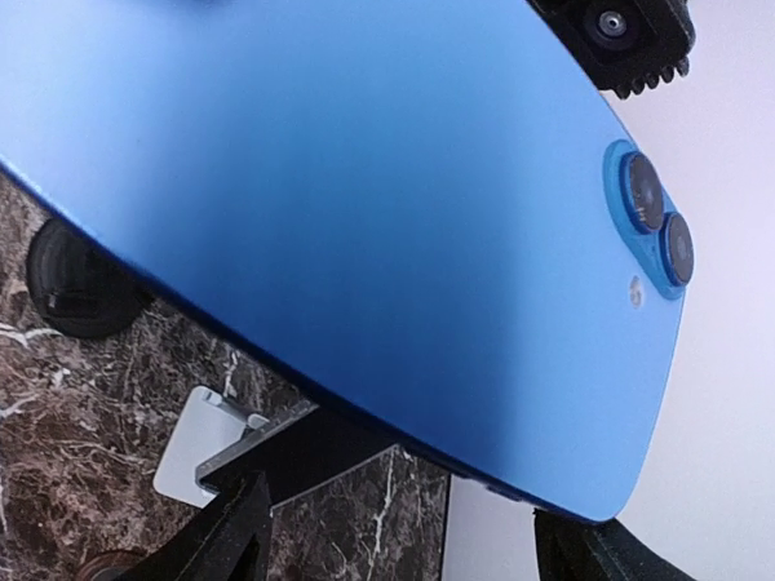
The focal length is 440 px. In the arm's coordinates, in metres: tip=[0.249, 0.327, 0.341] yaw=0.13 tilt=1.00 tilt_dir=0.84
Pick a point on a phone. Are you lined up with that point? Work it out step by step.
Phone: at (357, 160)
Where the gripper would land if lowered straight down: (103, 370)
Error right in the image ≈ -0.048 m (measured parallel to the ground, though from here the point appears right of the landing spot)
Error up in the image ≈ 0.055 m
Image right, in the arm's axes = (cos(yaw), sin(yaw)) = (cos(0.13), sin(0.13)) = (0.992, 0.130)
Image up, in the arm's axes = (-sin(yaw), cos(yaw)) = (-0.130, 0.992)
Move = error right × image right + error up × image up = -0.048 × (0.992, 0.130) + 0.055 × (-0.130, 0.992) = (-0.055, 0.048) m
New position = tip + move = (0.249, 0.327) + (-0.055, 0.048) = (0.194, 0.375) m
Length of the move = √((-0.055)² + 0.048²) = 0.073 m
Lined up (within 0.02 m)? 0.073 ≥ 0.02, so no
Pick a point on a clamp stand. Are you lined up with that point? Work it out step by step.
Clamp stand: at (282, 461)
Where the gripper would land if lowered straight down: (103, 370)
Error right in the image ≈ 0.082 m
Error up in the image ≈ -0.047 m
Image right, in the arm's axes = (cos(yaw), sin(yaw)) = (cos(0.13), sin(0.13)) = (0.992, 0.130)
Image up, in the arm's axes = (-sin(yaw), cos(yaw)) = (-0.130, 0.992)
Move = error right × image right + error up × image up = 0.082 × (0.992, 0.130) + (-0.047) × (-0.130, 0.992) = (0.087, -0.036) m
New position = tip + move = (0.249, 0.327) + (0.087, -0.036) = (0.336, 0.291) m
Length of the move = √(0.087² + (-0.036)²) = 0.094 m
Lined up (within 0.02 m)? 0.094 ≥ 0.02, so no
